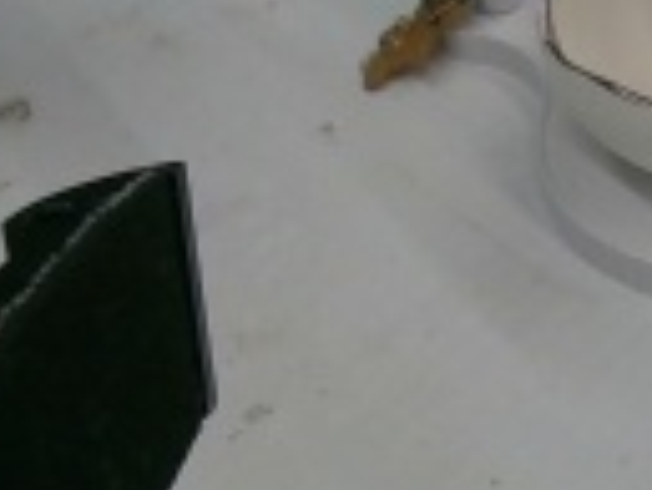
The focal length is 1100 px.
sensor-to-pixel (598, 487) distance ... 307 millimeters
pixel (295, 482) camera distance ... 339 millimeters
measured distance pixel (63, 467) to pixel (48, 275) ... 12 millimeters
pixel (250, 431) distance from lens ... 359 millimeters
